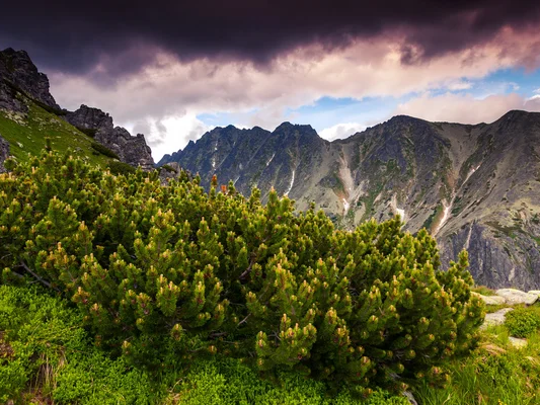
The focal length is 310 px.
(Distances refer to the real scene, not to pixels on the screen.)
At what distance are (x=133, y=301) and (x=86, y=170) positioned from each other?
655 centimetres

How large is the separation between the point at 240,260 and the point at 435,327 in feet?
15.3

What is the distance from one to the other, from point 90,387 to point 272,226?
5.38m

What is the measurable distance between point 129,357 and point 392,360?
245 inches

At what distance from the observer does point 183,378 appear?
22.8 ft

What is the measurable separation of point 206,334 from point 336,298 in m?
3.18

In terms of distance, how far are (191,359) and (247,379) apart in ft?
4.60

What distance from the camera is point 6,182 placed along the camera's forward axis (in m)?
8.35

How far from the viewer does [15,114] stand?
217 feet

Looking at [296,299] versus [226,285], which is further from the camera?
[226,285]

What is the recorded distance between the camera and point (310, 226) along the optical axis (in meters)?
10.6

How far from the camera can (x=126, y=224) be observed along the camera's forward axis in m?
8.18

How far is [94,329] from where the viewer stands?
703 cm

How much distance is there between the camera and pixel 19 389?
5903mm

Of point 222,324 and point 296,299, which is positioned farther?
point 222,324

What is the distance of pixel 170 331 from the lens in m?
6.34

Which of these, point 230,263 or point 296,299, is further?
point 230,263

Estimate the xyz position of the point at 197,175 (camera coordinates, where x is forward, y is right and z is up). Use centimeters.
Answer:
(1035, -250, 91)

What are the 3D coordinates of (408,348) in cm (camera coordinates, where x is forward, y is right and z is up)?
(732, 327, -346)

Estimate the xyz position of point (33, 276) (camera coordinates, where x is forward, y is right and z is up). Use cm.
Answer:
(831, -660, -209)

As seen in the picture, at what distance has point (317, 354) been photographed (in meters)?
7.21
